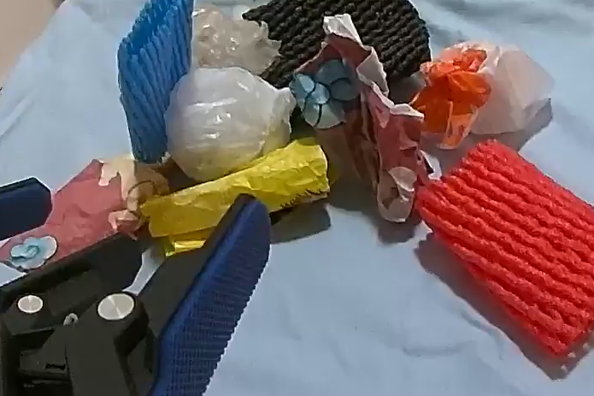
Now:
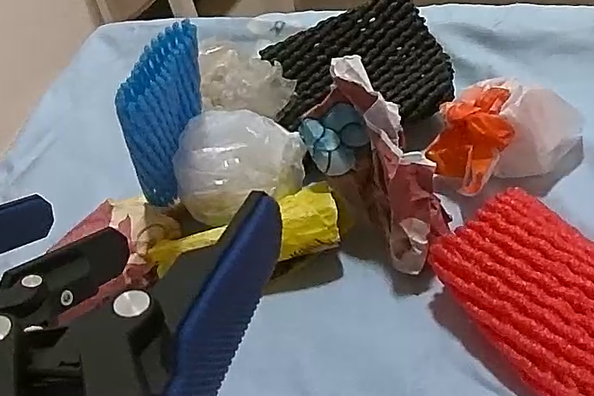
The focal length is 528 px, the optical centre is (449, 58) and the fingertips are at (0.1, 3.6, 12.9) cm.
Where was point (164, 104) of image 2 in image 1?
[161, 59]
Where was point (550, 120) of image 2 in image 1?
[524, 80]
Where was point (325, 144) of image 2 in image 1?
[316, 97]
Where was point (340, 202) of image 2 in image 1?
[329, 154]
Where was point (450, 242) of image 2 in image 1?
[437, 188]
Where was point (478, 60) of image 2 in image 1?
[449, 26]
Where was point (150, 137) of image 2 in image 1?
[147, 91]
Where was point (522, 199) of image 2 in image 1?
[501, 150]
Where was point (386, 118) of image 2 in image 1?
[377, 72]
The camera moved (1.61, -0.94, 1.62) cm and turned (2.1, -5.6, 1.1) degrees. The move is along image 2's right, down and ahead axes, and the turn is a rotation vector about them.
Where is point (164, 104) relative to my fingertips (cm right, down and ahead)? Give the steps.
Match in image 1: (161, 59)
Lens distortion: significant, but it mostly cancels in the depth
Without the rotation = (161, 59) rotated by (-2.1, 5.6, -1.1) degrees = (225, 83)
Disparity in x = 225 - 164 = 61 px
Pixels from centre = 225 - 449 = -224 px
Depth = (focal length · move right - pixels from centre · move ahead) / disparity = (528 · 1.61 - (-224) · 1.62) / 61 = (850.08 - (-362.88)) / 61 = 1212.96 / 61 = 19.9 cm
Right of the camera ≈ -12.1 cm
Down from the camera ≈ 1.9 cm
Offset = (right, down, depth) - fingertips = (-12.1, 1.9, 19.9) - (0.1, 3.6, 12.9) = (-12.2, -1.7, 7.0) cm
Between the fingers? no
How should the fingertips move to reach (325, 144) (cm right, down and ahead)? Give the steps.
Match in image 1: (316, 97)
Lens distortion: small
Without the rotation = (316, 97) rotated by (-2.1, 5.6, -1.1) degrees = (370, 118)
Disparity in x = 370 - 325 = 45 px
Pixels from centre = 370 - 449 = -79 px
Depth = (focal length · move right - pixels from centre · move ahead) / disparity = (528 · 1.61 - (-79) · 1.62) / 45 = (850.08 - (-127.98)) / 45 = 978.06 / 45 = 21.7 cm
Right of the camera ≈ -5.3 cm
Down from the camera ≈ 3.6 cm
Offset = (right, down, depth) - fingertips = (-5.3, 3.6, 21.7) - (0.1, 3.6, 12.9) = (-5.4, 0.0, 8.8) cm
Between the fingers? no
